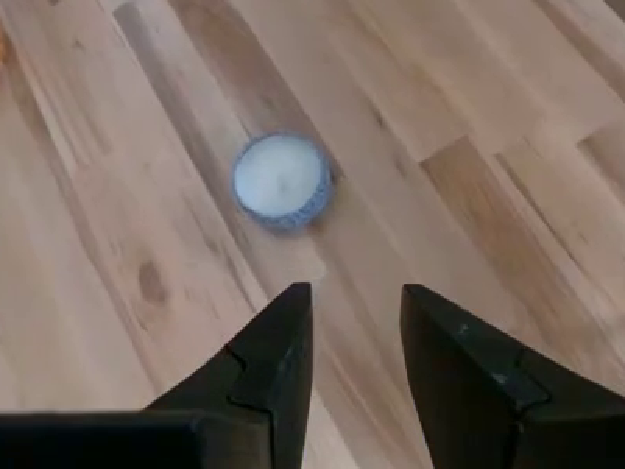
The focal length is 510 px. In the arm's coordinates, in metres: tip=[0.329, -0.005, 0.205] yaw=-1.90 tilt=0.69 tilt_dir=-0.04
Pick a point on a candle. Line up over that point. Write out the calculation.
Candle: at (284, 179)
Going straight down, the gripper lands at: (413, 346)
Offset right in the picture: about -0.074 m
Offset up in the picture: about 0.102 m
Picture right, in the arm's axes = (cos(yaw), sin(yaw)) = (cos(-1.90), sin(-1.90)) = (-0.323, -0.946)
Picture up, in the arm's axes = (-sin(yaw), cos(yaw)) = (0.946, -0.323)
Move = offset right * picture right + offset up * picture up = -0.074 * (-0.323, -0.946) + 0.102 * (0.946, -0.323) = (0.120, 0.037) m
Target = tip + move = (0.329, -0.005) + (0.120, 0.037) = (0.449, 0.032) m
Length of the move = sqrt(0.120^2 + 0.037^2) = 0.126 m
Lined up already (within 0.02 m)? 0.126 >= 0.02, so no
